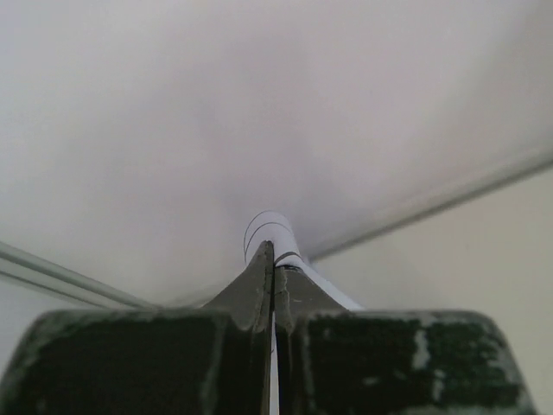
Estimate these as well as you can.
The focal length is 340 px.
> What depth does the camera see the surface at (365,201) at? Answer in millimetres. Digits only.
521
> Would the surface at (66,142) be farther from the viewpoint than the surface at (241,176)?
No.
> Tell me the distance between the camera and the surface at (267,306). Answer in millimetres. Digits only.
80
> Depth of the surface at (390,137) from the viewer? Answer in millimetres. Digits only.
421
> Please determine how far apart the surface at (390,137) and the surface at (267,306) are. Answer in millimetres. Digits only.
386
> Which is nearer to the camera, would you say: the surface at (435,73) or the surface at (249,311)?
surface at (249,311)
